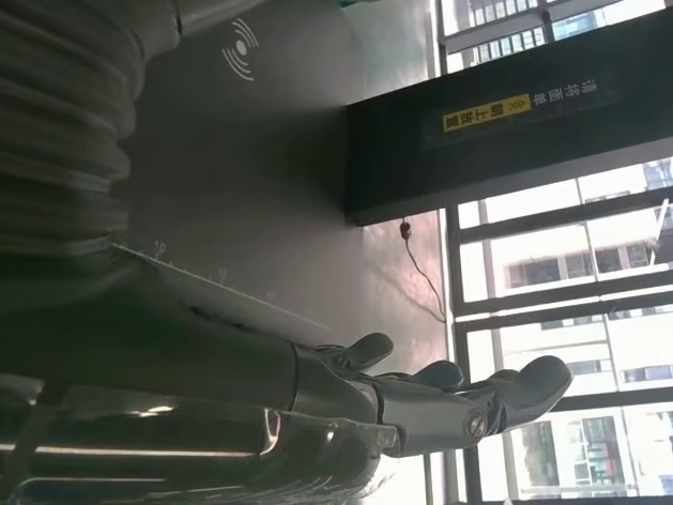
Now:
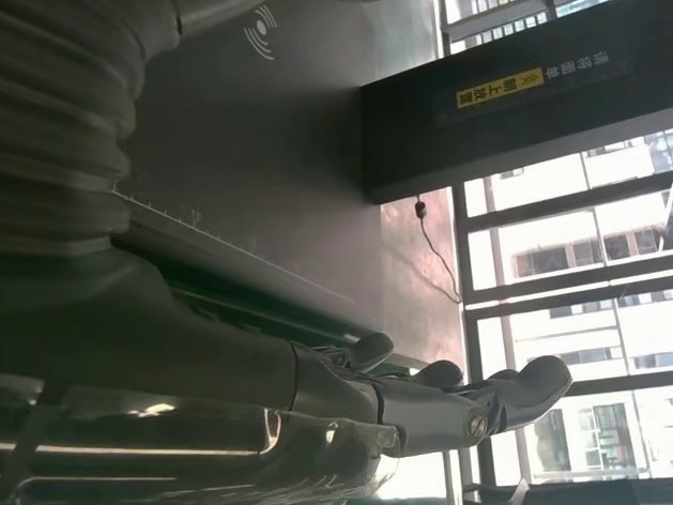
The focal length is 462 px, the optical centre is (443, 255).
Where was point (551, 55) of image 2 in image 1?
[539, 81]
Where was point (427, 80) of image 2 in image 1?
[414, 102]
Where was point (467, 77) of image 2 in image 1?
[454, 100]
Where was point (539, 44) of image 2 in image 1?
[528, 70]
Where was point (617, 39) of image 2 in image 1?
[606, 67]
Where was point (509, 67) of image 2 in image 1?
[497, 92]
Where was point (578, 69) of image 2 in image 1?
[565, 96]
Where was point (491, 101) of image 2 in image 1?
[478, 125]
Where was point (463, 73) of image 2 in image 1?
[451, 96]
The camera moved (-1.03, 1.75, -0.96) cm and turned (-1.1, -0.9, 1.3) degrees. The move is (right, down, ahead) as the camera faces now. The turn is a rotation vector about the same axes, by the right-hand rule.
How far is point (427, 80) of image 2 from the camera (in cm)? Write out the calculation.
Same point in image 1: (414, 102)
Lens distortion: small
Without the rotation = (414, 102) rotated by (1.1, 0.9, -1.3) degrees = (418, 93)
Parallax in y = 93 - 80 = 13 px
Pixels from centre = 93 - 255 = -162 px
Depth = (focal length * move down - pixels from centre * move ahead) / parallax = (462 * 1.75 - (-162) * (-0.96)) / 13 = (808.5 - 155.52) / 13 = 652.98 / 13 = 50.2 cm
